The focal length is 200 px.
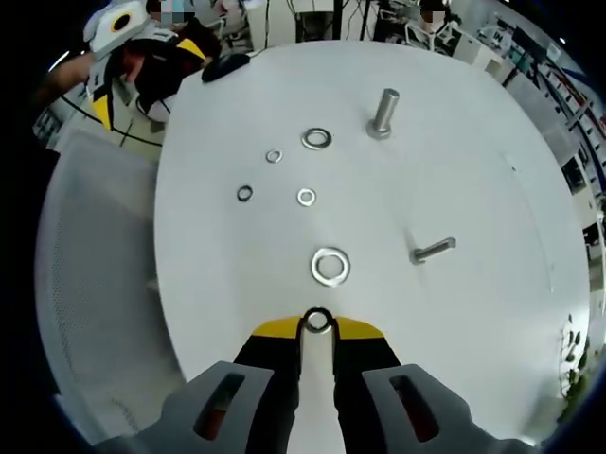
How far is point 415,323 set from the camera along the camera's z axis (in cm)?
15.7

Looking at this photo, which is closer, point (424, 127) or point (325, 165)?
point (325, 165)

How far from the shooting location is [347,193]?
0.197 meters

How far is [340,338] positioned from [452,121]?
365mm

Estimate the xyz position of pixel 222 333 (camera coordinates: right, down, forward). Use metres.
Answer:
(-0.082, 0.095, 0.158)

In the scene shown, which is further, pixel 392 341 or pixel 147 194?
pixel 147 194

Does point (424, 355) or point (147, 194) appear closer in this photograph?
point (424, 355)

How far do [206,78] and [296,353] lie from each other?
45.6 cm

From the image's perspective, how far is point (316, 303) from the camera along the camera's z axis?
0.545 feet

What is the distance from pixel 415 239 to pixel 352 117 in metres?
0.174

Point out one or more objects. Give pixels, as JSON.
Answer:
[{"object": "small washer", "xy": [319, 321]}]

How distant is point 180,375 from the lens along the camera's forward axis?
145 millimetres

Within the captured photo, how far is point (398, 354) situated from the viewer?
5.86 inches

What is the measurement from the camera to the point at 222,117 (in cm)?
24.0

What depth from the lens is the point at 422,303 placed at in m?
0.163

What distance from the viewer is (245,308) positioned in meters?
0.165

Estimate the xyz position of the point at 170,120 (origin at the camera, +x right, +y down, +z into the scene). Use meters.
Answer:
(-0.247, -0.197, 0.252)

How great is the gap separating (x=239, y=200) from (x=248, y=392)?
0.182m
